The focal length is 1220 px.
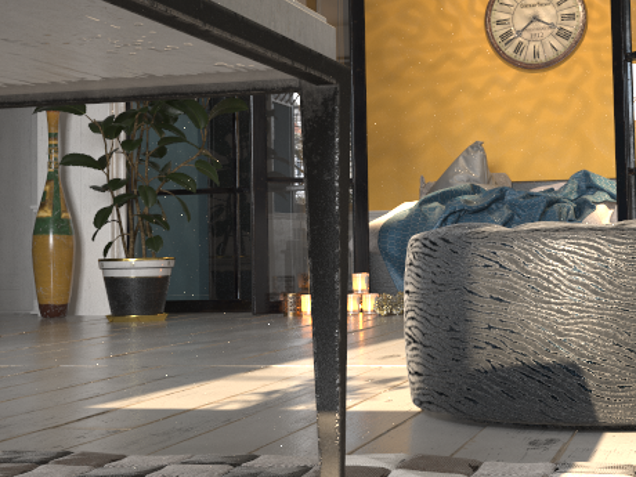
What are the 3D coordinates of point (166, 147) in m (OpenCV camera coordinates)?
(-0.80, -0.49, 6.57)

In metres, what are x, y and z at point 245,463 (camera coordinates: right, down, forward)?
(-0.10, 0.30, 1.68)

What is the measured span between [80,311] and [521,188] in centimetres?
340

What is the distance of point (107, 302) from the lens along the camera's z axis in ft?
21.3

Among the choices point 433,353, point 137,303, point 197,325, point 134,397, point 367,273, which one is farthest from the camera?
point 367,273

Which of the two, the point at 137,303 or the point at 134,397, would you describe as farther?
the point at 137,303

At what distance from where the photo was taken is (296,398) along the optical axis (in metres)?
2.58

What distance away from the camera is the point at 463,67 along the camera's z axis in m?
8.76

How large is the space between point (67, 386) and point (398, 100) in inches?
244

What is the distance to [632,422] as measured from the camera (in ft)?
6.38

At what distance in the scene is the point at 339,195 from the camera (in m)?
1.03

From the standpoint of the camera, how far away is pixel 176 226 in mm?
6555

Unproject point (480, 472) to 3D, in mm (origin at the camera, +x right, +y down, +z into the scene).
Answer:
(211, 303, 1593)

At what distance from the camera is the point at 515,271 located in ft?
6.56

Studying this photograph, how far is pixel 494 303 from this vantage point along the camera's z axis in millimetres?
2021

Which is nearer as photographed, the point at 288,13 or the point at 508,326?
the point at 288,13

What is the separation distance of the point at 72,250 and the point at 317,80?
18.0ft

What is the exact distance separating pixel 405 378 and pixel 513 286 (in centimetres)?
97

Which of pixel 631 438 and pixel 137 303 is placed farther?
pixel 137 303

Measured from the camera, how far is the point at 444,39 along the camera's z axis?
28.9 ft

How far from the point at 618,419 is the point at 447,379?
310 millimetres

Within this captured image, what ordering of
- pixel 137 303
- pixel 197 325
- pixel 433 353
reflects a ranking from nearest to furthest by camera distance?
pixel 433 353 < pixel 197 325 < pixel 137 303

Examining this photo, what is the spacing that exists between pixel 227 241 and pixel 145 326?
113cm
